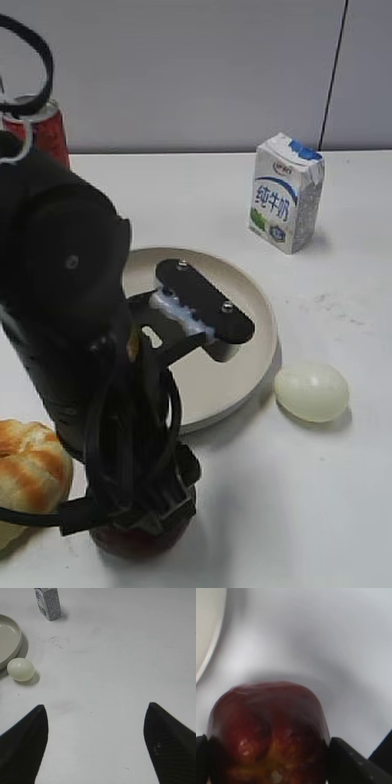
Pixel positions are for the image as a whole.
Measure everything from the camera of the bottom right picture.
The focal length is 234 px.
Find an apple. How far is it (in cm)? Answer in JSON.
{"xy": [269, 743], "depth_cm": 9.0}
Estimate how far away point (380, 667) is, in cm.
17.0
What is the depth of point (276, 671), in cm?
16.5
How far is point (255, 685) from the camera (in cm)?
12.0
